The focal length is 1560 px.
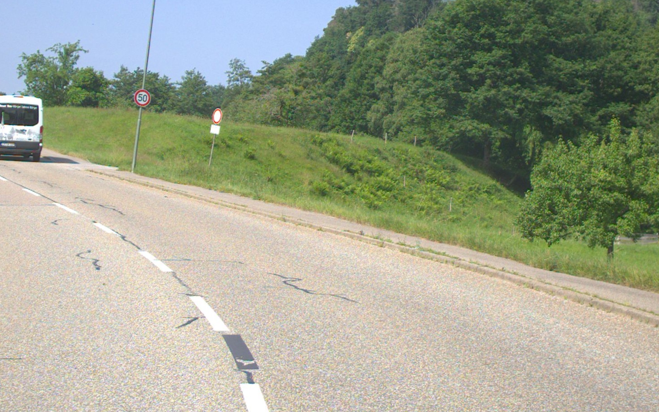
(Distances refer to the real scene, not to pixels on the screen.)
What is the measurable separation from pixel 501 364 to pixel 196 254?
416 inches

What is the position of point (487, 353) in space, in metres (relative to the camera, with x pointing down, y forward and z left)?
(1.16, 12.37, -1.25)

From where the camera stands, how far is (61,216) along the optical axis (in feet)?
95.6

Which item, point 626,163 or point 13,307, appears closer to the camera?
point 13,307

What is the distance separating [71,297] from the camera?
648 inches

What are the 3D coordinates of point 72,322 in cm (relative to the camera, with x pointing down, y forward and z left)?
(106, 1420, 235)

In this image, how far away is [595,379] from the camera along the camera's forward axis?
11.1 metres

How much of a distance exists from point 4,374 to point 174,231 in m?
15.5

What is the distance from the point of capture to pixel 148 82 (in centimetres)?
5378

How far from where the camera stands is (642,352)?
12567 millimetres

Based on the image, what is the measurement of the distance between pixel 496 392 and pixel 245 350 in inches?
99.8

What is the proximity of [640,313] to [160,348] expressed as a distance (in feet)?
16.3

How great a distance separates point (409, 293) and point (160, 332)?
14.4 feet

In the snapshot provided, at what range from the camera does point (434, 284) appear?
18.3 m

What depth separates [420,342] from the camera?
13.0 meters

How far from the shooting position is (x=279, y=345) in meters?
12.6

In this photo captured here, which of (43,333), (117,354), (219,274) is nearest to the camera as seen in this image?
(117,354)

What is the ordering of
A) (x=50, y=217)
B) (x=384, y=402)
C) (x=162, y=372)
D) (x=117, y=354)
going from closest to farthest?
(x=384, y=402) < (x=162, y=372) < (x=117, y=354) < (x=50, y=217)

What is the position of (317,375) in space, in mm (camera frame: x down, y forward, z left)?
(1189, 11027, 90)

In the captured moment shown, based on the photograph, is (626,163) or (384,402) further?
(626,163)

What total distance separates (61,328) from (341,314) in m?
2.85

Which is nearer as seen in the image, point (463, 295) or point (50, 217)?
point (463, 295)

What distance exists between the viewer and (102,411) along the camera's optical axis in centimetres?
954
